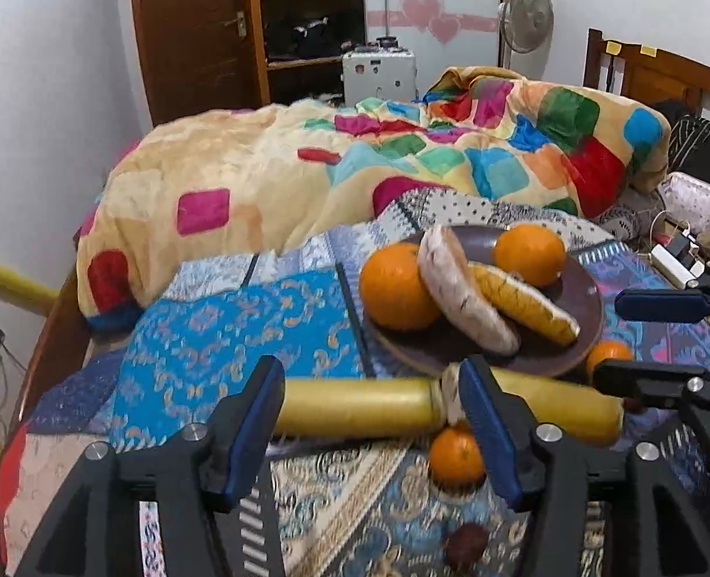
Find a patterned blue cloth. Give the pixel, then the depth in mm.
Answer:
(233, 327), 288 mm

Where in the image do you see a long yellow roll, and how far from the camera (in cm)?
(355, 408), 19.2 cm

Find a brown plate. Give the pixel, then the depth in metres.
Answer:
(590, 303), 0.239 metres

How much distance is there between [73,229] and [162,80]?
4.544 feet

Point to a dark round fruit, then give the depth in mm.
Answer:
(468, 545), 133 mm

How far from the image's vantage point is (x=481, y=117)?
33.39 inches

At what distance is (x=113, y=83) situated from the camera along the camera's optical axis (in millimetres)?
1639

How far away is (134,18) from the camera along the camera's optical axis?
1586mm

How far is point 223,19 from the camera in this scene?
180.1 cm

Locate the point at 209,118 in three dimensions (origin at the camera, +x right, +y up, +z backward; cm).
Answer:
(-38.4, 43.5, -79.9)

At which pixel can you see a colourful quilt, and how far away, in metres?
(372, 164), 0.512 metres

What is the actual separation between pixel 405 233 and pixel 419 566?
36.7 centimetres

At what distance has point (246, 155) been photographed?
64.6 centimetres

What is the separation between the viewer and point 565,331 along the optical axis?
206mm

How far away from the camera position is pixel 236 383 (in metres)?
0.245

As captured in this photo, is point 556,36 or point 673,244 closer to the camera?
point 673,244

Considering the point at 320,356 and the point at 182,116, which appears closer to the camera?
the point at 320,356

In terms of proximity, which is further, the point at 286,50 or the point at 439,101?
the point at 286,50

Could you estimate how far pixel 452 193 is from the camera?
48.8 cm

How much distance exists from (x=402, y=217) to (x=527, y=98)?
554mm

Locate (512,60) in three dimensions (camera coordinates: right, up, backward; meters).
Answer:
(0.906, 1.325, -1.617)

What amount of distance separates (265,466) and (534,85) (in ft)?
2.998

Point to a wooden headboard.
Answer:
(691, 83)
